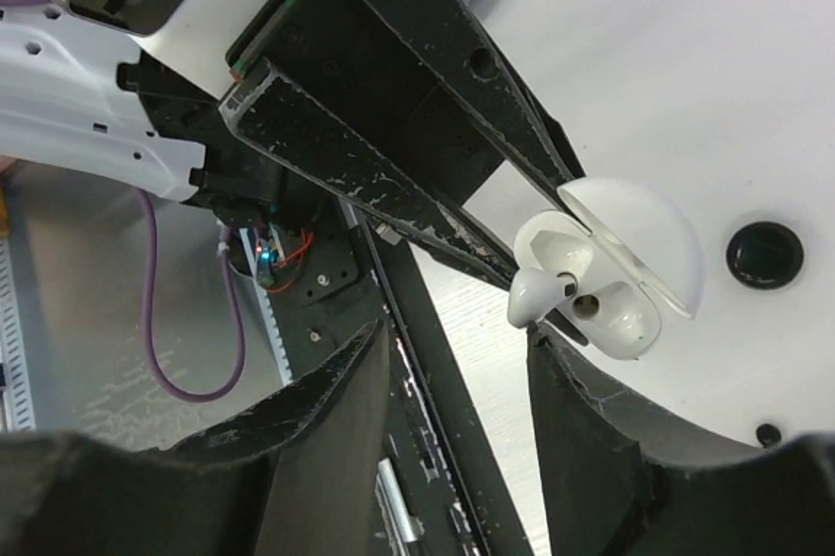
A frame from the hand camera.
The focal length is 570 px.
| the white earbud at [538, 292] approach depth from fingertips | 7 millimeters |
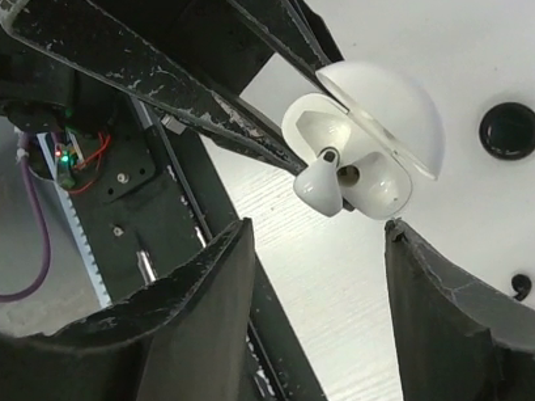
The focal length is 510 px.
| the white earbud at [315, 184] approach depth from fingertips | 9 millimeters |
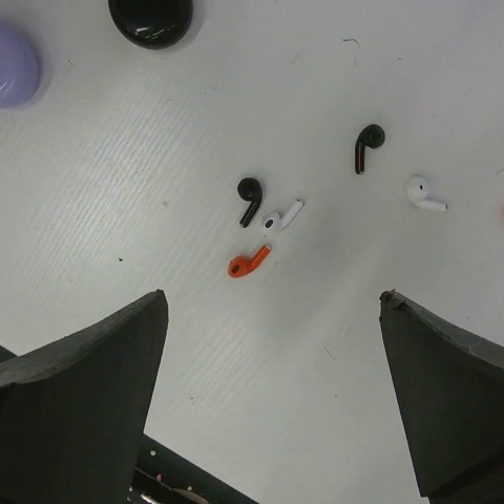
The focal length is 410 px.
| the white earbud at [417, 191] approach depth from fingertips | 123 millimeters |
